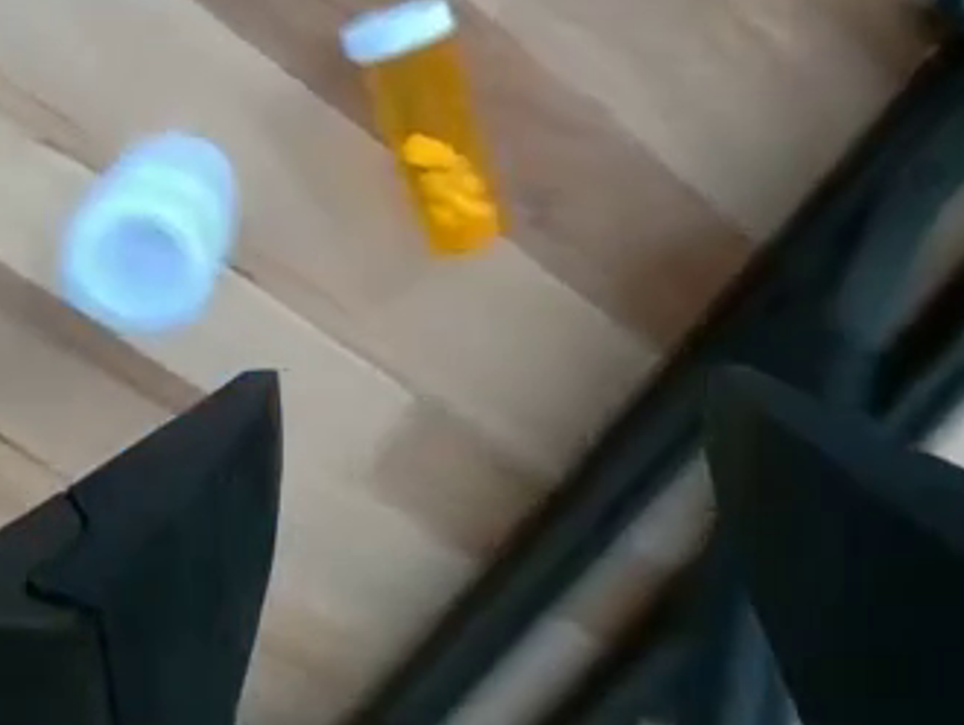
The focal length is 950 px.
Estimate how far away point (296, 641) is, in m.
0.304
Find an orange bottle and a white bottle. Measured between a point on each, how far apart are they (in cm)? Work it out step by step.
Orange bottle: at (395, 39), depth ~ 22.8 cm
White bottle: at (150, 232), depth ~ 19.2 cm
Offset across the image ~ 6.8 cm
Depth offset = 22.8 - 19.2 = 3.6 cm
Distance = sqrt(offset across the image**2 + depth offset**2) = sqrt(6.8**2 + 3.6**2) = 7.7 cm
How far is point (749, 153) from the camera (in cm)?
26.9
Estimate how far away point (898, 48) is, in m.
0.264
